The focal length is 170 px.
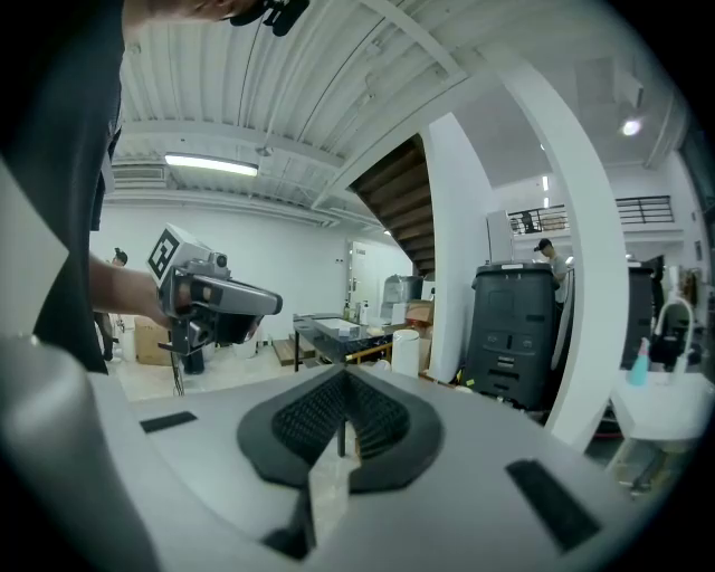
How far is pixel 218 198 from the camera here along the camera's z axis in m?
2.203

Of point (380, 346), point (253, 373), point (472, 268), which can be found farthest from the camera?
point (253, 373)

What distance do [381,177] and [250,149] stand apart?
5.789ft

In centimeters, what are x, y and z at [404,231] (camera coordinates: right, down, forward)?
(94.4, -93.4, 275.4)

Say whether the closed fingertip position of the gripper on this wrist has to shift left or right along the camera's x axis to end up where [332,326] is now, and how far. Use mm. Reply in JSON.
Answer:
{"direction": "left", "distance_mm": 140}

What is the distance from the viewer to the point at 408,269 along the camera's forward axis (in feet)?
15.692

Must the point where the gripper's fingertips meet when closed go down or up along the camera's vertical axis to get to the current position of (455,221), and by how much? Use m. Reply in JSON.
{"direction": "up", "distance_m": 0.568}

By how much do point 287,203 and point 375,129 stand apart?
7.326ft

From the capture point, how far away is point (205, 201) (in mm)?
2166

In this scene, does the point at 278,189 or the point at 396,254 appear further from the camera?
the point at 396,254

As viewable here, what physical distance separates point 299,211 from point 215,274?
3.171 m

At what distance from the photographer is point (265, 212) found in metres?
2.842

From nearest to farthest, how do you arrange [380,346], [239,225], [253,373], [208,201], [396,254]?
[380,346]
[253,373]
[208,201]
[239,225]
[396,254]

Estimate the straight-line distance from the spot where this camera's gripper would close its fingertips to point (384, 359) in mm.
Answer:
1055

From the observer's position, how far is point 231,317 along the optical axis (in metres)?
0.193

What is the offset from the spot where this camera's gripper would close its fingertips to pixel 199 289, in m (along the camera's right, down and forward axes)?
(-0.162, -0.049, 0.047)

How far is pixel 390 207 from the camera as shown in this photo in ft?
7.984

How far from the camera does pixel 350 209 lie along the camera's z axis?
10.268 feet

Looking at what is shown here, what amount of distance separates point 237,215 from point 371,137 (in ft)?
8.799

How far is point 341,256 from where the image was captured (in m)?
3.818

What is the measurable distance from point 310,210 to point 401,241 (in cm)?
185.1

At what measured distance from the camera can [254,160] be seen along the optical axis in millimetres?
1835

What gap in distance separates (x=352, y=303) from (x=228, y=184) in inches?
116.63

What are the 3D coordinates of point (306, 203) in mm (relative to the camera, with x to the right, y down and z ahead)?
(-881, -1675, 3189)

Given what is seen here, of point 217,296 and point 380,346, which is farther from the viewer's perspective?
point 380,346

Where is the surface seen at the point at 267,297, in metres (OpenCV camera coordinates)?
(-0.091, 0.013, 0.176)
